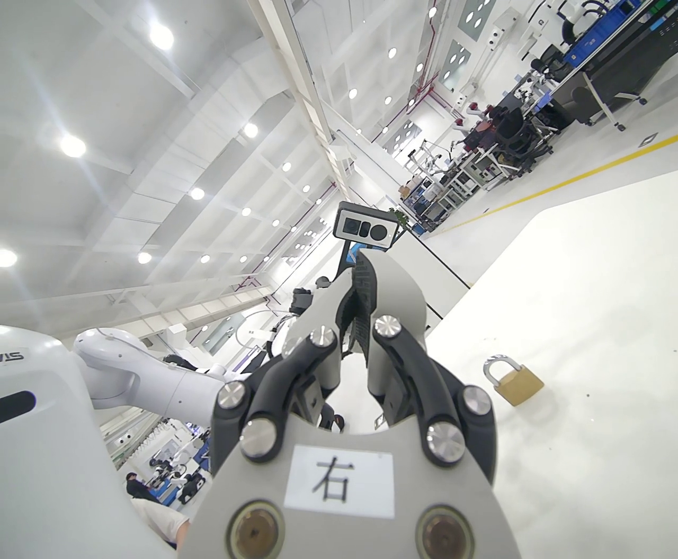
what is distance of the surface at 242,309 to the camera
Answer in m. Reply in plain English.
The surface at 242,309 sits about 6.93 m away.

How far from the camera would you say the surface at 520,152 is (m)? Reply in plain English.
3.99 m.

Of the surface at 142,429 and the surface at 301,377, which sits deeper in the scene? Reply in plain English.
The farther one is the surface at 142,429.

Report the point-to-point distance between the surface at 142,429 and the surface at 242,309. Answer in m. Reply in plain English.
Around 3.33 m.

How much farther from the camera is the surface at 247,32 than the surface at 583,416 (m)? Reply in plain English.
It's 3.20 m farther away.

